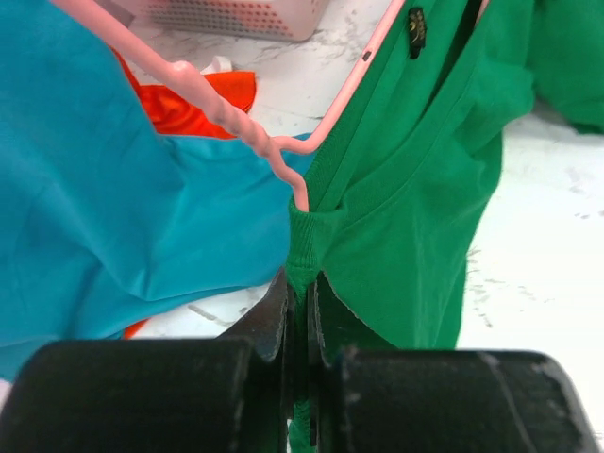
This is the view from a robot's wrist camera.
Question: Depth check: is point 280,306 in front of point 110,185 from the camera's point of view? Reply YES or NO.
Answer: YES

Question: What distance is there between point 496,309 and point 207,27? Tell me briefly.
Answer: roughly 47.6 centimetres

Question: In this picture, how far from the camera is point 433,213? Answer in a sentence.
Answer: I'd estimate 24.8 centimetres.

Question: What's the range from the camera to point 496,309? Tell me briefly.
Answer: Roughly 30.5 centimetres from the viewpoint.

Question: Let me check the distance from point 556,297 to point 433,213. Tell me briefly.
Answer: ~14.0 centimetres

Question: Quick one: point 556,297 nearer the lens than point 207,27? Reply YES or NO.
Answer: YES

